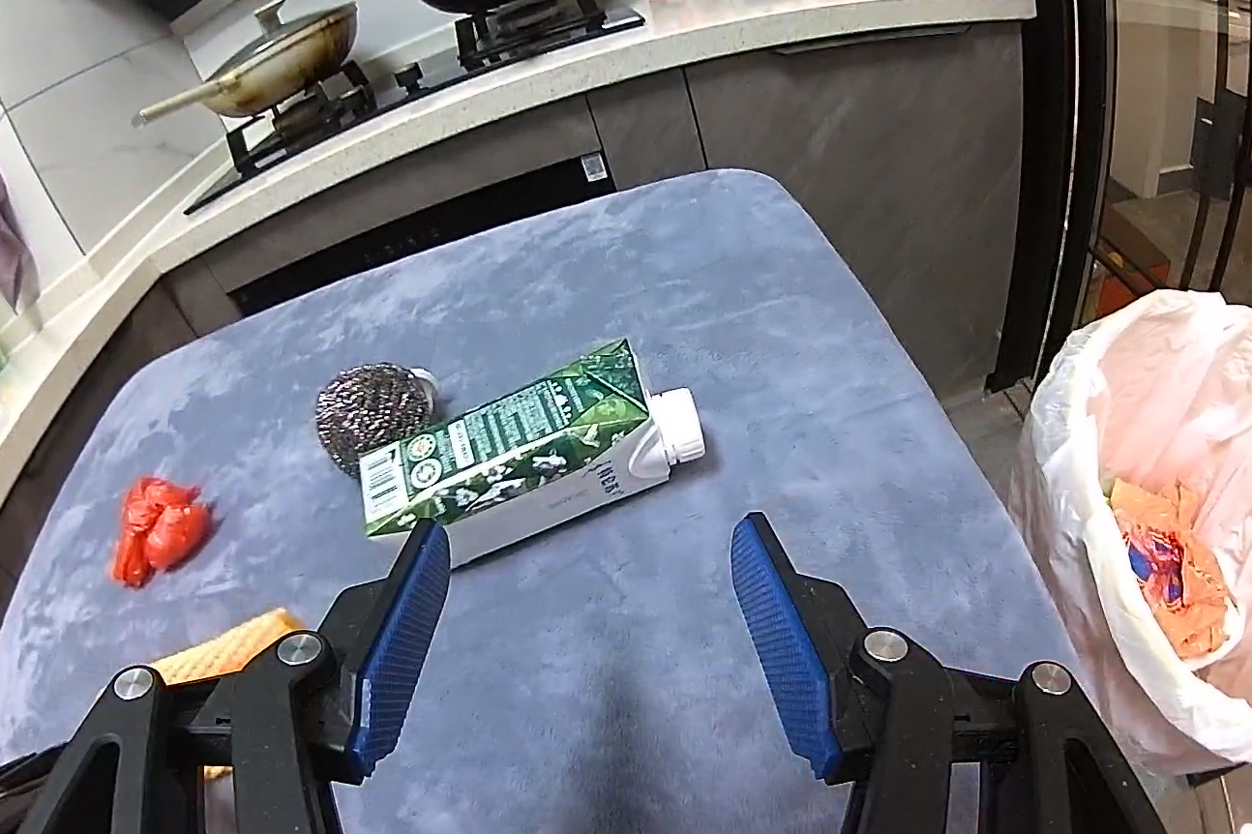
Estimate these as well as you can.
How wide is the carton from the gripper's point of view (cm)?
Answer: 5.6cm
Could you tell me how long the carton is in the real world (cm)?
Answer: 12.8cm
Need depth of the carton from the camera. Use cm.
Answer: 21.3cm
